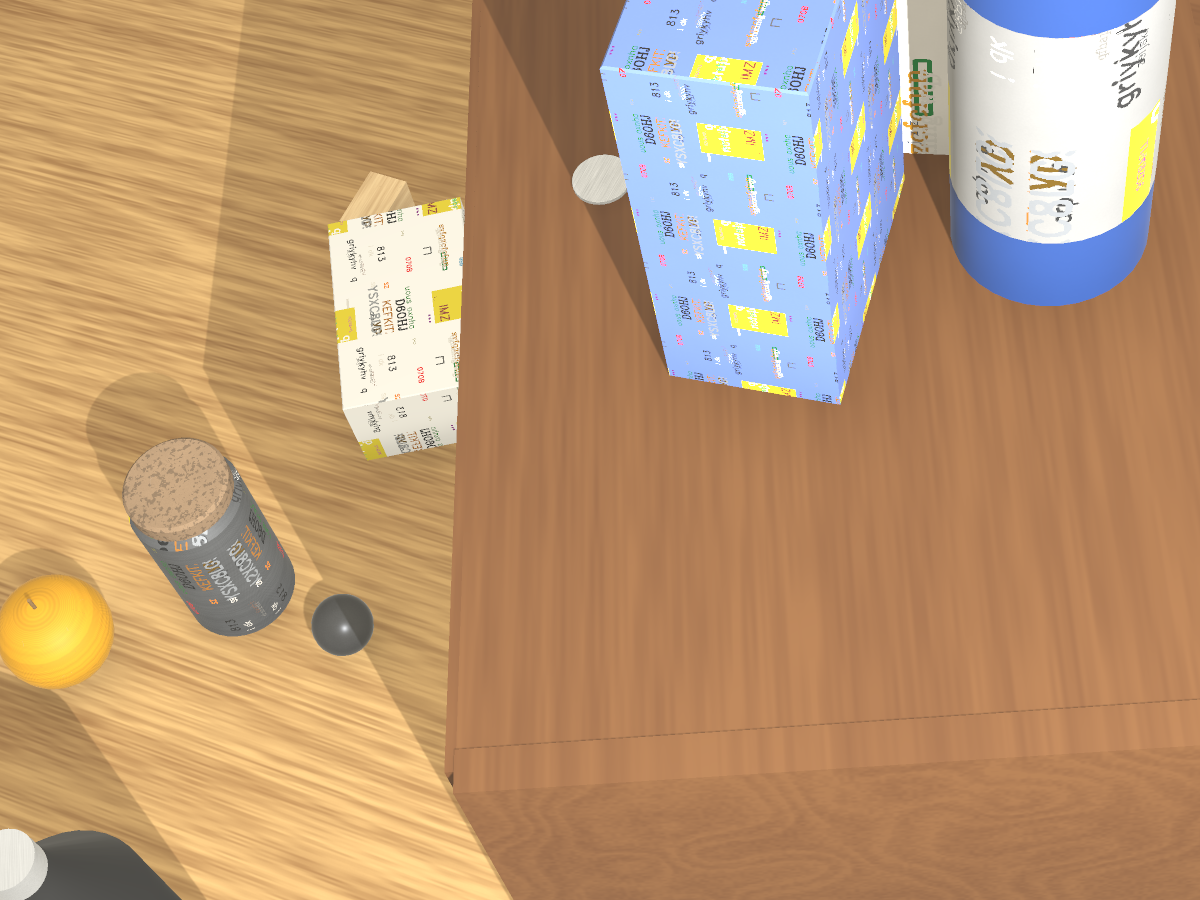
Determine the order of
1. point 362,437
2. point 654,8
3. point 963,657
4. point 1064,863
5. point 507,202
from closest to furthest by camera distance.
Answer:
point 654,8, point 963,657, point 1064,863, point 507,202, point 362,437

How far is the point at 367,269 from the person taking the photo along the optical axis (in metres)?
1.407

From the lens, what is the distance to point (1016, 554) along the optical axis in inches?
29.01

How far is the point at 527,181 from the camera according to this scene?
0.860m

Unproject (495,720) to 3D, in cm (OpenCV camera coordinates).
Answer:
(-3.7, 9.6, 73.5)

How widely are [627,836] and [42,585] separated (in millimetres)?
669

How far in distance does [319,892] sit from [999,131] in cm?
72.5

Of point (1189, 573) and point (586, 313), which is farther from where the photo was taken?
point (586, 313)

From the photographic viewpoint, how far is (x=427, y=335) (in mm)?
1370

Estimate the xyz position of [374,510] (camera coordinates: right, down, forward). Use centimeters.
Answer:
(-15.1, 4.1, 138.4)

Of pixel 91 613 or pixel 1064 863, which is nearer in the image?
pixel 1064 863

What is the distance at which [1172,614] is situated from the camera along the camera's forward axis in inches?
28.18

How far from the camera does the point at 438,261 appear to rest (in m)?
1.401

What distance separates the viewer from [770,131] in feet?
2.135

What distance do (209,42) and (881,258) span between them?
0.958 metres

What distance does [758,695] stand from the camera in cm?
72.4

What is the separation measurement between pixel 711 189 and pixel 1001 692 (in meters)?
0.199
